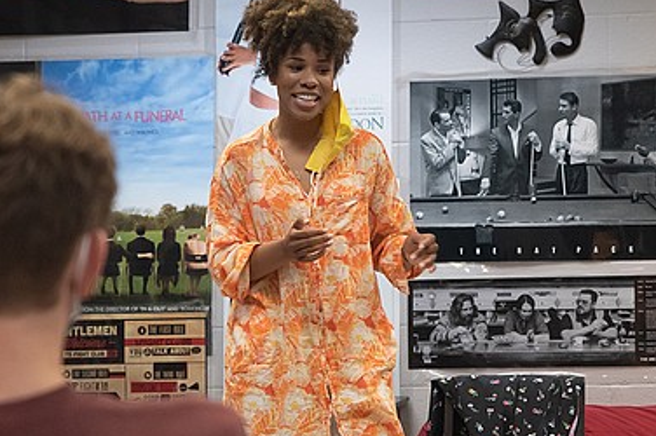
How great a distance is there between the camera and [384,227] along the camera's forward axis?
465cm

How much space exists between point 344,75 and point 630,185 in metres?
1.19

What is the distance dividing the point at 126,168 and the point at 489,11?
5.12 feet

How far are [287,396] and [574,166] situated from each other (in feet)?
9.71

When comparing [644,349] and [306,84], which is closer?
[306,84]

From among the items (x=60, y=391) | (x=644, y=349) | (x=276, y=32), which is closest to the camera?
(x=60, y=391)

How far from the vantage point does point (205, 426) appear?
1.66 metres

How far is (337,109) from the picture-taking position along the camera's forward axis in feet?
15.1

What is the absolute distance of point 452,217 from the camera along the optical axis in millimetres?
7301

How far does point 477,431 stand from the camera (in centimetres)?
598

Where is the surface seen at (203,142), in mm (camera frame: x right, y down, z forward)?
(-492, -299, 7543)

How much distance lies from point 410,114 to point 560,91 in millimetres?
584

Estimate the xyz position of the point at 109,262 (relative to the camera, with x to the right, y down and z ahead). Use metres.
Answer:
(-0.86, 0.17, 7.47)

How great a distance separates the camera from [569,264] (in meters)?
7.18

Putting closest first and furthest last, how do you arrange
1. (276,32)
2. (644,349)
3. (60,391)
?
(60,391) → (276,32) → (644,349)

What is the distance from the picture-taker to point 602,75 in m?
7.24

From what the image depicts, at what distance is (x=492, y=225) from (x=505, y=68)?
61 cm

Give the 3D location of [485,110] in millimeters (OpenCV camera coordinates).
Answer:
(604, -410, 7308)

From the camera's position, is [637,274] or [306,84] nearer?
[306,84]

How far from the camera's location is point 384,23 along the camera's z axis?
743 centimetres

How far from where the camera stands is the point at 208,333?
24.6 feet

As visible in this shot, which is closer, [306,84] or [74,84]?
[306,84]

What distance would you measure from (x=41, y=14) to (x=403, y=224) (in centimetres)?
346
